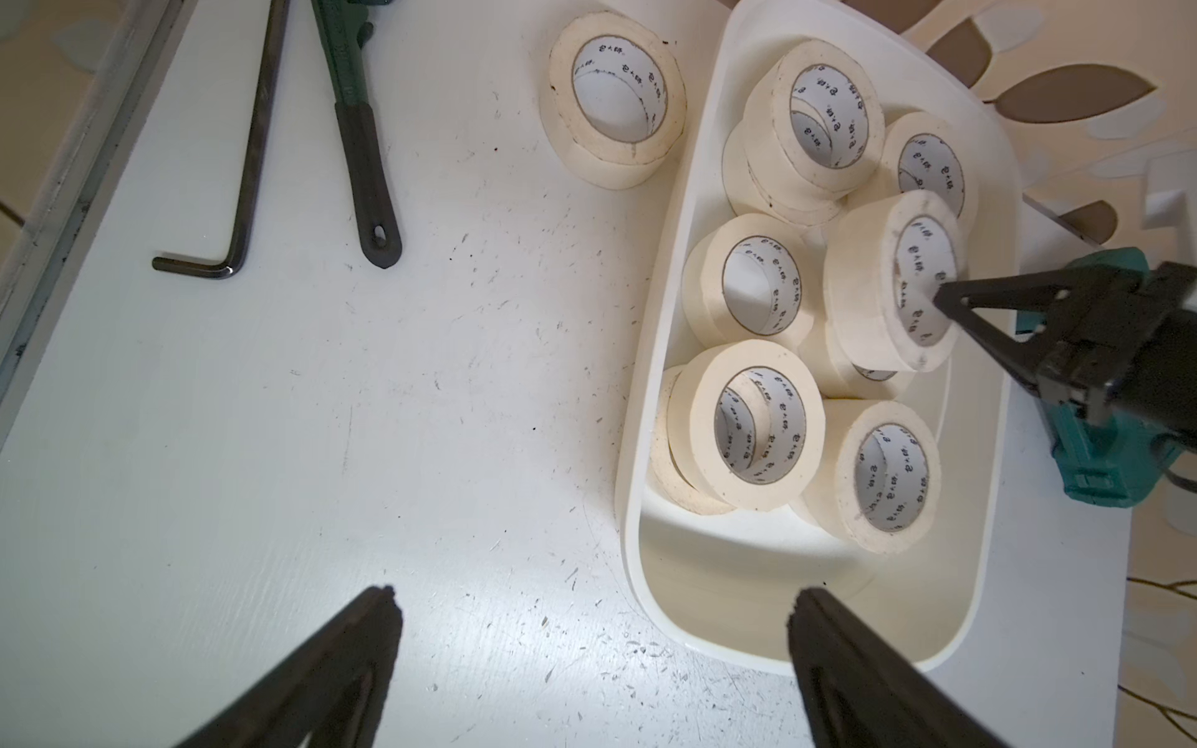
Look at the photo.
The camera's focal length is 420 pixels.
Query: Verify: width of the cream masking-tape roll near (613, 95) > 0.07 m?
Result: yes
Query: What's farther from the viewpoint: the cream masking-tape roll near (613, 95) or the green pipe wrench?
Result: the cream masking-tape roll
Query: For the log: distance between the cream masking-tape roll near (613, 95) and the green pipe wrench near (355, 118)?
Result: 0.205 m
